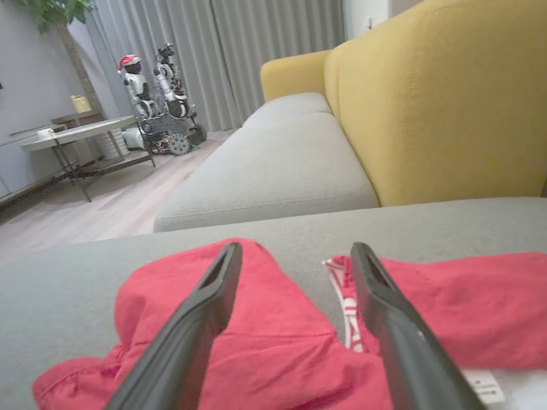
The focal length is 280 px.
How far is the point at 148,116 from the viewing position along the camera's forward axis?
330.7cm

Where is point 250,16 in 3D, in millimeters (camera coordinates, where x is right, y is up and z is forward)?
(-240, 2071, 3258)

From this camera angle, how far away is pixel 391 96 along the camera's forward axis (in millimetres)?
535

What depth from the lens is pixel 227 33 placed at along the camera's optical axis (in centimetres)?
335.7

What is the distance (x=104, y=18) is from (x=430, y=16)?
4.121 m

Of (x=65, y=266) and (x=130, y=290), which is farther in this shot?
(x=65, y=266)

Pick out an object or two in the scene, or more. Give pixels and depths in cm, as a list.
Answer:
- grey curtains (269, 45): 335.4 cm
- crumpled red cloth garment (497, 308): 20.0 cm

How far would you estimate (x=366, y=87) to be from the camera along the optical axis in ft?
2.440

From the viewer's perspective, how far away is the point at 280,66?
268.6 cm

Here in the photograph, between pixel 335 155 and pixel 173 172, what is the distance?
1851 millimetres

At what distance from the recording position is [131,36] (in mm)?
3490

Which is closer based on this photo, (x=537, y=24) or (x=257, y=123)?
(x=537, y=24)

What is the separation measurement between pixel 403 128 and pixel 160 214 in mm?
585

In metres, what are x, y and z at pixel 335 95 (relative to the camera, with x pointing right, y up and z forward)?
(0.347, 0.608, 1.599)

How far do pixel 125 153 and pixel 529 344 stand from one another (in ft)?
12.164

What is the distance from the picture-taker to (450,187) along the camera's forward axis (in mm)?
534

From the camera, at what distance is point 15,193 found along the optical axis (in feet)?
6.917

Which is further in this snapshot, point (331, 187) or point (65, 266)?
point (331, 187)
